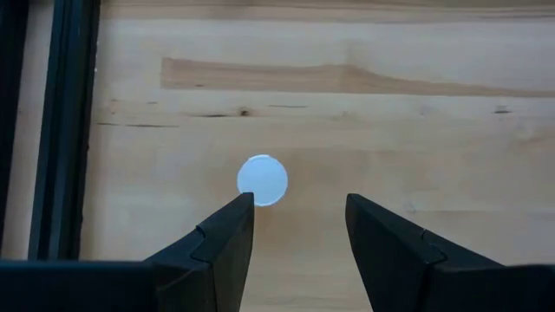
- Were this image turned on its side counterclockwise, would the black post at <55, 237> be shown above or below the white cap at <263, 173>?
- below
- If a laser pointer's dot moved from the black post at <55, 237> to the white cap at <263, 173> on a screen displaying this picture, would it travel right or left?
- right
